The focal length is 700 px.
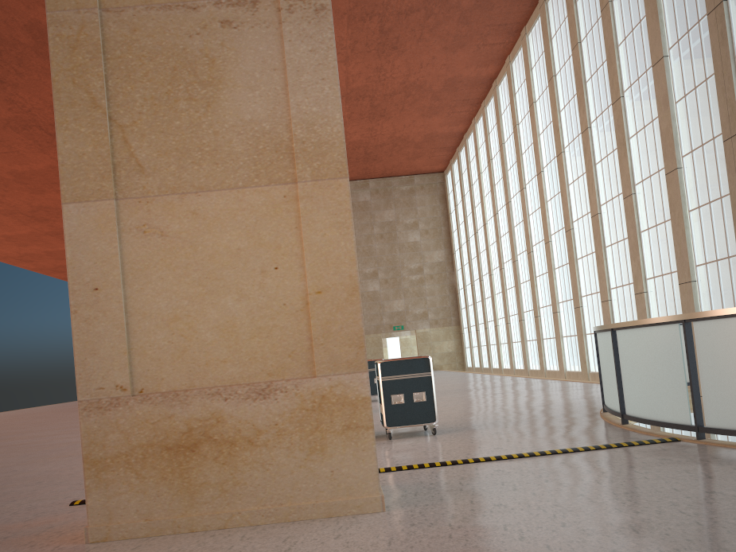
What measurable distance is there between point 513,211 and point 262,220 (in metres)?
35.6

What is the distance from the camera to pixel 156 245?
7420mm

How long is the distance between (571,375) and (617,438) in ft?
77.3

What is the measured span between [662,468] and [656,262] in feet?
57.6

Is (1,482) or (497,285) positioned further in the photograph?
(497,285)

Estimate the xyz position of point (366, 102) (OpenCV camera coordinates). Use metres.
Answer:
(-0.11, -10.67, 44.26)

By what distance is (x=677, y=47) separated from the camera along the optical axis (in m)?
21.8

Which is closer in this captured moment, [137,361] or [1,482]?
[137,361]

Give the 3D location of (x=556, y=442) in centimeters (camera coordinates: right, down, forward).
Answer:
(293, 259, 1083)

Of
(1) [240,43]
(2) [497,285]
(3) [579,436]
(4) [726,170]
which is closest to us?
(1) [240,43]

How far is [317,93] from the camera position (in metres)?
7.66

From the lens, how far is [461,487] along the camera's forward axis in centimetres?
803

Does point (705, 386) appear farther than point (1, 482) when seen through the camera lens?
No

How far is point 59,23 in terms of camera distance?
7635 millimetres

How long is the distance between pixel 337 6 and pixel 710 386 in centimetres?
2723

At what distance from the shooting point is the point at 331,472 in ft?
23.5

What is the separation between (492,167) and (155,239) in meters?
40.0

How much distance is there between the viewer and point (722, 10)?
62.6ft

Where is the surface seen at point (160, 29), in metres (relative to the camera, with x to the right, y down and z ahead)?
(-2.22, -2.63, 7.70)

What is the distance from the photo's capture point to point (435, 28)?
1394 inches

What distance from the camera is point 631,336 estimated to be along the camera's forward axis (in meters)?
11.4

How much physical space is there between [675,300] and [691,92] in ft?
21.0

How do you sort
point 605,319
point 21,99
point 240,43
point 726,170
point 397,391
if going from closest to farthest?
point 240,43 < point 397,391 < point 726,170 < point 605,319 < point 21,99
